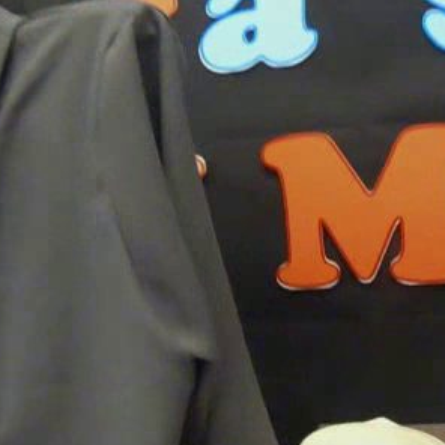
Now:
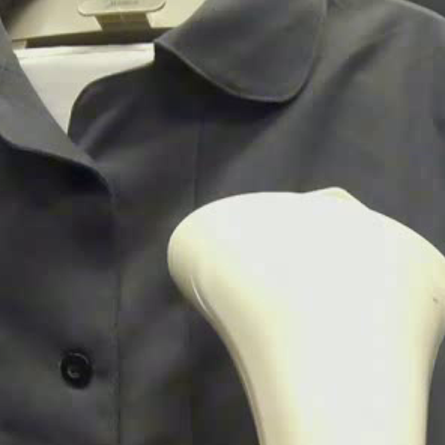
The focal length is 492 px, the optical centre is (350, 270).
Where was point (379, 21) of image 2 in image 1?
[44, 55]
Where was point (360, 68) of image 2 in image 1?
[25, 106]
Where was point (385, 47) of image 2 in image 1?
[49, 76]
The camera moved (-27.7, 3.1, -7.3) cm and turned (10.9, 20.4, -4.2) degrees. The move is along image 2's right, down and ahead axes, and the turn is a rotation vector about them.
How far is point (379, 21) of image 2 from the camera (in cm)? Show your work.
Match in image 1: (44, 55)
Lens distortion: too large to triangulate
Depth ≈ 26.5 cm
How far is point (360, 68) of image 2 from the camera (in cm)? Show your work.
Match in image 1: (25, 106)
Lens distortion: too large to triangulate
Depth ≈ 25.2 cm
